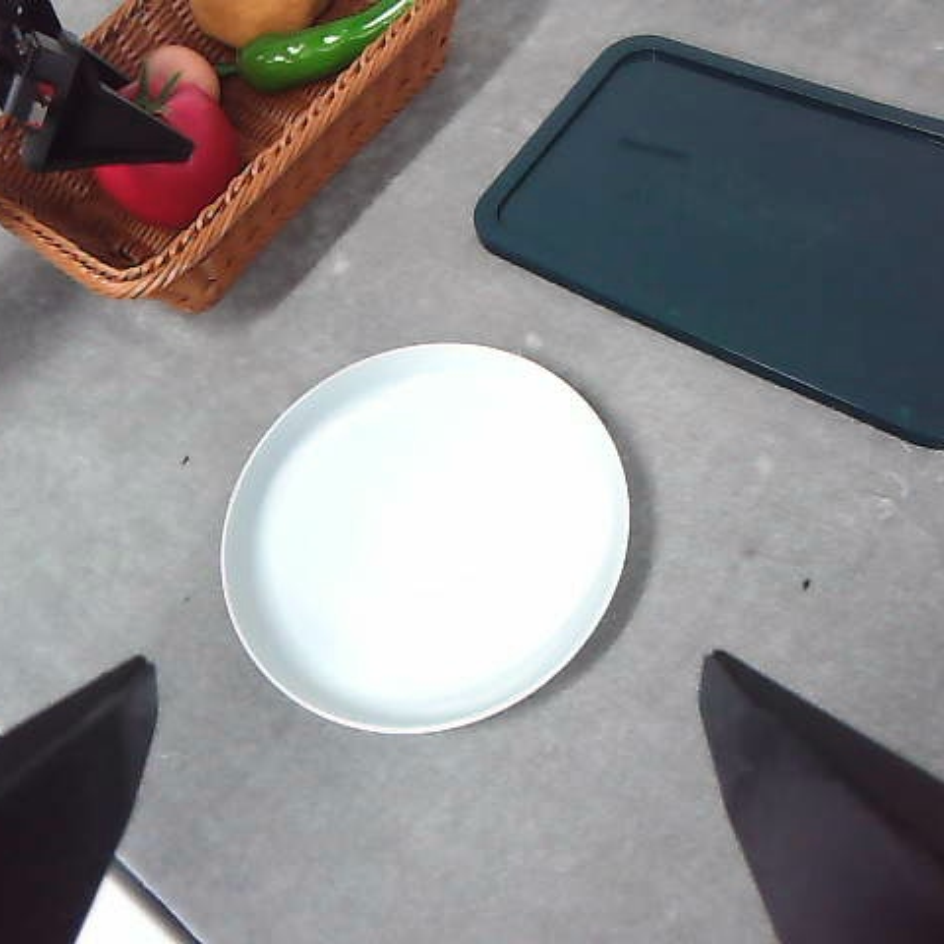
In the photo, the tomato @ <166, 195> is found to the left of the gripper.
The sideways and vertical offset from the gripper's axis to the dark tray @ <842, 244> is 195 mm right and 19 mm up.
In the tool frame, the up-or-down offset from the tool line to the tomato @ <166, 195> is 35 mm up.
The Euclidean distance from the gripper fingertips to the white plate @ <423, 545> is 280 mm.
